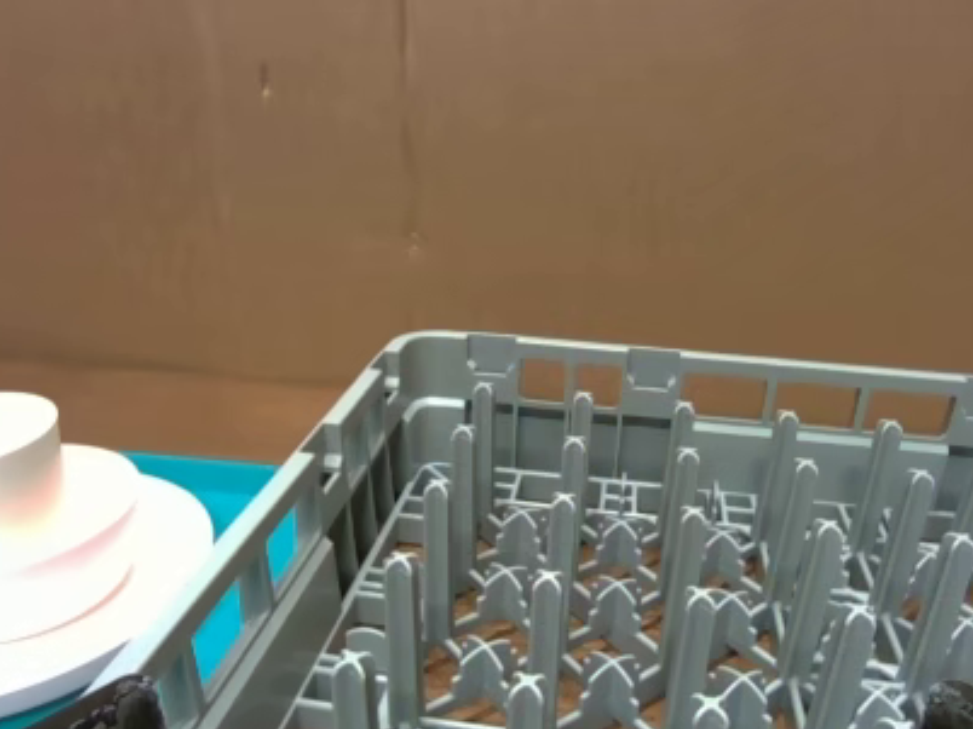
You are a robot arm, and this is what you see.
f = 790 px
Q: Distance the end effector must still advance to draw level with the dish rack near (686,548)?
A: 0.222m.
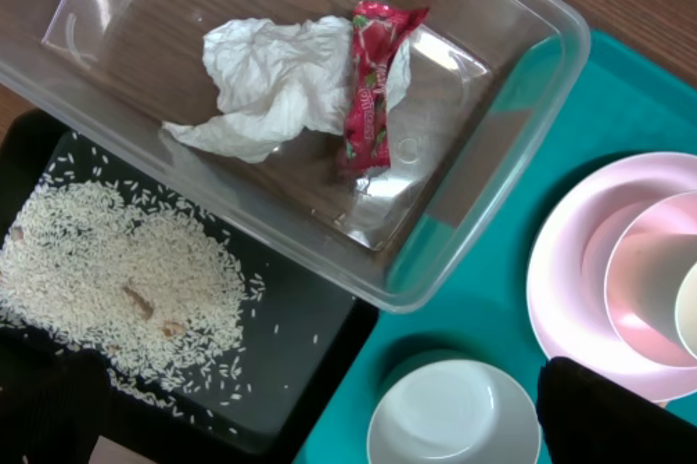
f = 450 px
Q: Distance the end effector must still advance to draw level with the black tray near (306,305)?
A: 0.207m.
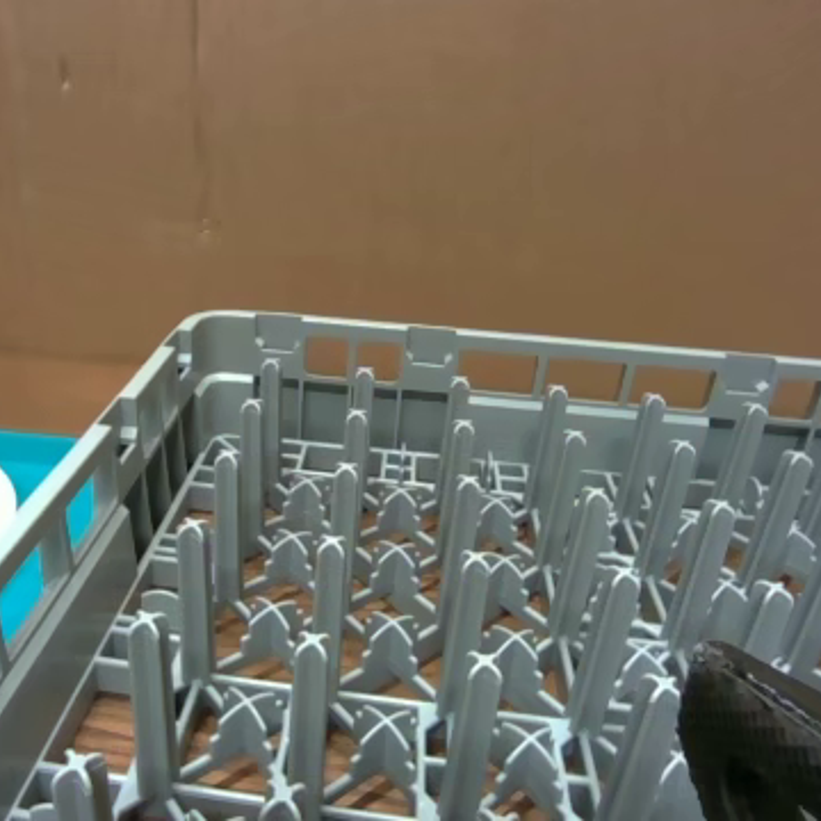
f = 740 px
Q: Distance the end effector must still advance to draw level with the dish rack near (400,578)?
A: 0.224m.
